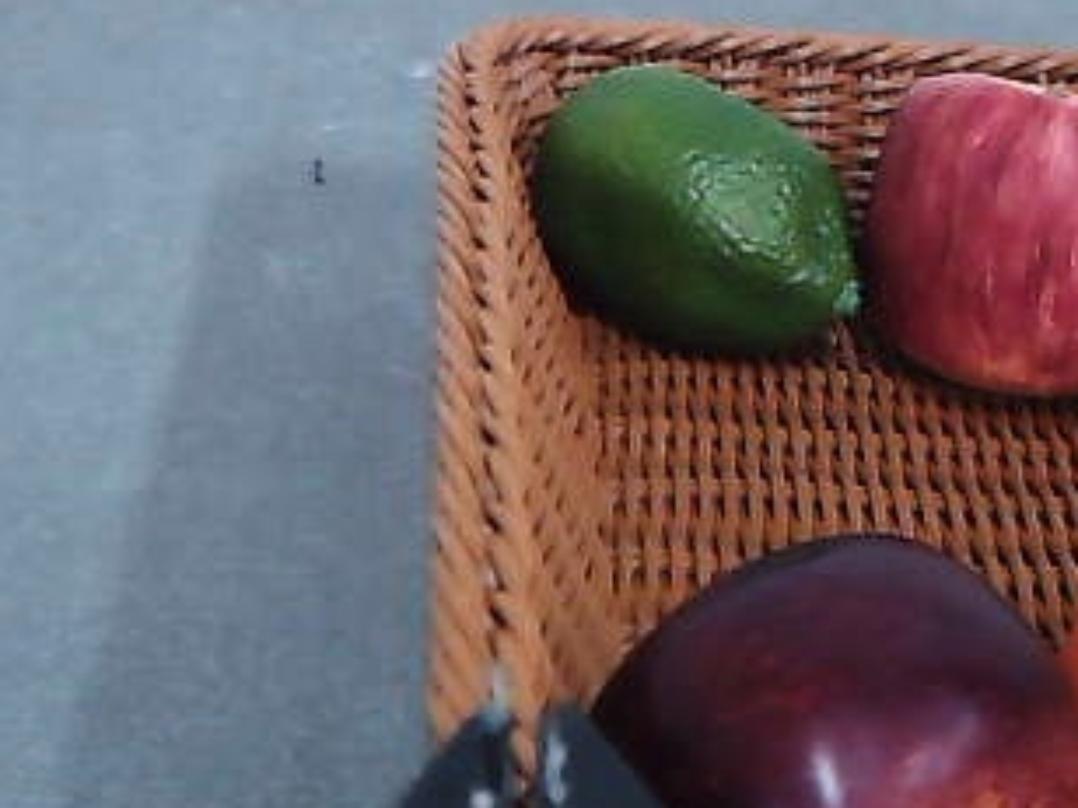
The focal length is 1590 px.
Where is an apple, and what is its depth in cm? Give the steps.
Location: (1034, 211)
Endpoints: (1013, 393), (1047, 87)
Size in the image = √((1047 − 1013)² + (393 − 87)²) = 308 px
True size ≈ 6.6 cm
Distance = focal length × true size ÷ size in the image = 1590 × 6.6 ÷ 308 = 34.1 cm
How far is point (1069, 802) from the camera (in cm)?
20.6
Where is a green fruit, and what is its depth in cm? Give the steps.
Location: (684, 204)
Endpoints: (543, 143), (856, 299)
Size in the image = √((856 − 543)² + (299 − 143)²) = 350 px
True size ≈ 8.0 cm
Distance = focal length × true size ÷ size in the image = 1590 × 8.0 ÷ 350 = 36.3 cm
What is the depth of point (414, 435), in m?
0.360
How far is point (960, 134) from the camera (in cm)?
34.0
